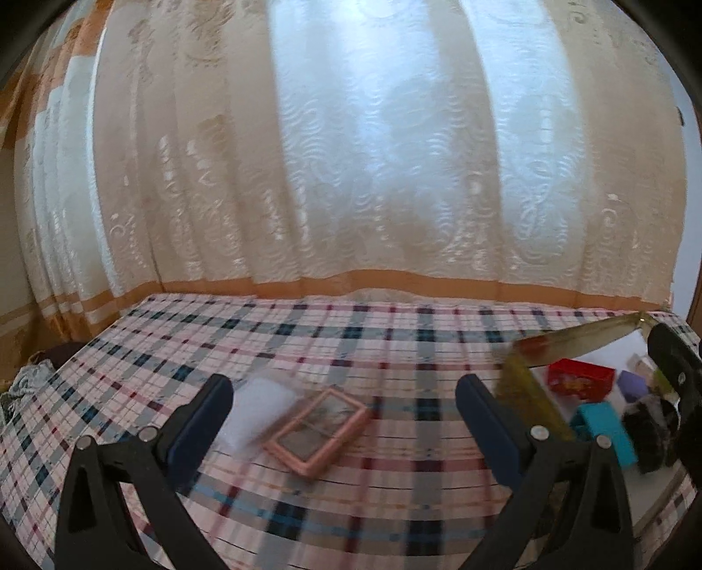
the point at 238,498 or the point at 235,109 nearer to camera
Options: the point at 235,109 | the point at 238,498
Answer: the point at 238,498
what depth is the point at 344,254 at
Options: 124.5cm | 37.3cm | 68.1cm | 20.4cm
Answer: 37.3cm
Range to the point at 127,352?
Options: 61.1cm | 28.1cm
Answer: 28.1cm
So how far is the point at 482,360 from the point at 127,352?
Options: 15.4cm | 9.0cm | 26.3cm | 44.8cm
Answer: 44.8cm
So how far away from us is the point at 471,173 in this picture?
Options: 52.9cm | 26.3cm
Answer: 26.3cm
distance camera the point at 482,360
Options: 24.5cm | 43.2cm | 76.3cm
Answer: 24.5cm
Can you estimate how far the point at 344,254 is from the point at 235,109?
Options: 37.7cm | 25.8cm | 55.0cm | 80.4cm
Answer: 25.8cm
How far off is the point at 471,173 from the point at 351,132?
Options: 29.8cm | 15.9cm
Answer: 15.9cm
